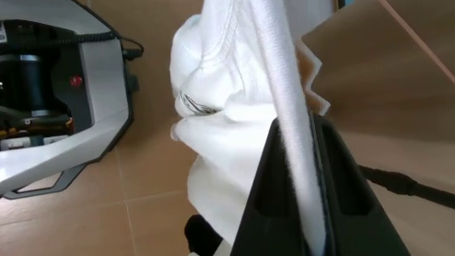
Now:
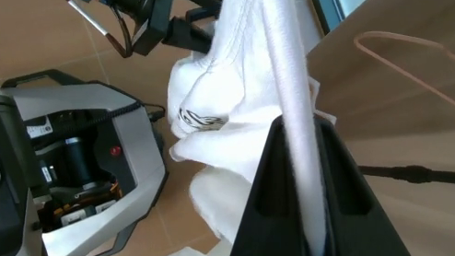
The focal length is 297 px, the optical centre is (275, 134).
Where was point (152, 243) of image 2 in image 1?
[104, 190]
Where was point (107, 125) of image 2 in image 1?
[72, 50]
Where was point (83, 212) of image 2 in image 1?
[28, 140]
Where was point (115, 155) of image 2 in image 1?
[75, 85]
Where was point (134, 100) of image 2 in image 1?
[108, 29]
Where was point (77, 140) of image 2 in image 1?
[35, 59]
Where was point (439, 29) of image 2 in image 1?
out of view
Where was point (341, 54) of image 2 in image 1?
[350, 35]
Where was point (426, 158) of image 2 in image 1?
[413, 168]
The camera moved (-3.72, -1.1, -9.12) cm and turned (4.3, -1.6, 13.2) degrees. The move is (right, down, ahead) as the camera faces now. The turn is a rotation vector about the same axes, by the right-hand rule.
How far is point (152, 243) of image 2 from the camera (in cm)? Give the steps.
Same point in image 1: (104, 190)
Lens distortion: small
Without the rotation = (104, 190) rotated by (-4.3, 1.6, -13.2) degrees = (131, 249)
Parallax in x = 131 - 152 = -21 px
Pixels from centre = 131 - 275 = -144 px
Depth = (focal length × move right - pixels from centre × move ahead) / parallax = (297 × (-3.72) - (-144) × (-9.12)) / (-21) = (-1104.84 - 1313.28) / (-21) = -2418.12 / (-21) = 115.1 cm
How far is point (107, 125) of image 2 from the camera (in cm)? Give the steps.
Same point in image 1: (72, 50)
Lens distortion: small
Without the rotation = (72, 50) rotated by (-4.3, 1.6, -13.2) degrees = (75, 121)
Parallax in x = 75 - 107 = -32 px
Pixels from centre = 75 - 275 = -200 px
Depth = (focal length × move right - pixels from centre × move ahead) / parallax = (297 × (-3.72) - (-200) × (-9.12)) / (-32) = (-1104.84 - 1824) / (-32) = -2928.84 / (-32) = 91.5 cm
